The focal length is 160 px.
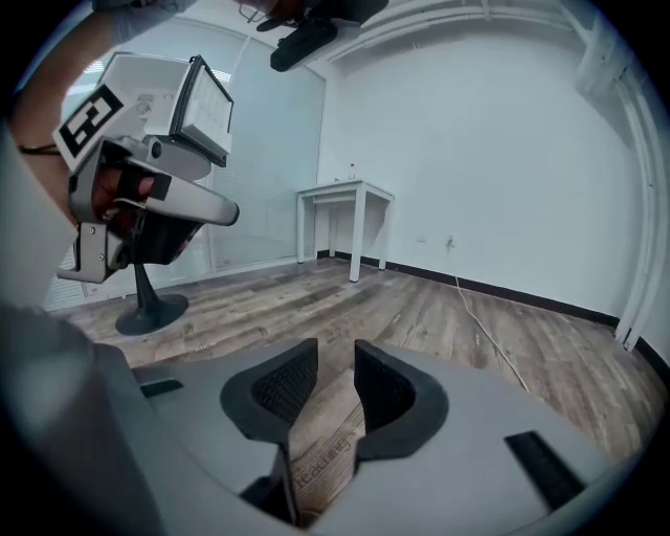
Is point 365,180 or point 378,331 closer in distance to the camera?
point 378,331

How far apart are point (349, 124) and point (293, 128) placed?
0.681 meters

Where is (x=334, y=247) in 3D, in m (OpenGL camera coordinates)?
(-0.039, 0.203, -2.002)

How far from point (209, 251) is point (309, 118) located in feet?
5.585

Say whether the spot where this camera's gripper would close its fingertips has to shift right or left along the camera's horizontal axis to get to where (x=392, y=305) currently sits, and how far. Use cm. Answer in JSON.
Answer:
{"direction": "right", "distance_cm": 32.0}

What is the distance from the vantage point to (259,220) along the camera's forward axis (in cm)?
132.3

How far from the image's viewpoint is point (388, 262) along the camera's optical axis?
5.139 feet

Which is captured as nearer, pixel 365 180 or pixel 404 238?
pixel 365 180

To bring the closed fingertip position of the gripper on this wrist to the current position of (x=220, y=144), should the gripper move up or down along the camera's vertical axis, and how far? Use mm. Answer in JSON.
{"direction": "up", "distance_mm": 633}

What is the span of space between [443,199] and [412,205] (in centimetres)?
27.4

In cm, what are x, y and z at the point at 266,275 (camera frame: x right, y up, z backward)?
(-57.9, -10.1, -121.9)

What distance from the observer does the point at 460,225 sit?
109.2cm

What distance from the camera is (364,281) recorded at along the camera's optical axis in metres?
1.241

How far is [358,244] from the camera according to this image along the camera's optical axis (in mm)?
1138

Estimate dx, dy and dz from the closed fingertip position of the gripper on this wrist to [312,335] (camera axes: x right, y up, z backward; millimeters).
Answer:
(-93, -233, -485)

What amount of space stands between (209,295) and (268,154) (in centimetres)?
127.4

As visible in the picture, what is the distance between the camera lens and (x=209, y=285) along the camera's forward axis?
93.6 centimetres

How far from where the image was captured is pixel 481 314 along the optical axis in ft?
2.387

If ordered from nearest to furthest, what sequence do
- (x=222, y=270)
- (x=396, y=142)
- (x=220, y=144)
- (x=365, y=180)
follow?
(x=220, y=144)
(x=365, y=180)
(x=222, y=270)
(x=396, y=142)

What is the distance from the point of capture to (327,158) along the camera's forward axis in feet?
5.333

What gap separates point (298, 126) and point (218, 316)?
6.056ft

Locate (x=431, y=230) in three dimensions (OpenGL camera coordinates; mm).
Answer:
(829, 287, -1257)

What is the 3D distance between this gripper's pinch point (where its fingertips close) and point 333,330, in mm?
572

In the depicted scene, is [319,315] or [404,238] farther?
[404,238]

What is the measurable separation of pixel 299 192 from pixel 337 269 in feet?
2.802

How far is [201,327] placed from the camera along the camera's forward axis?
1.735 feet

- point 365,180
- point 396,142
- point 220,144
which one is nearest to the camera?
point 220,144
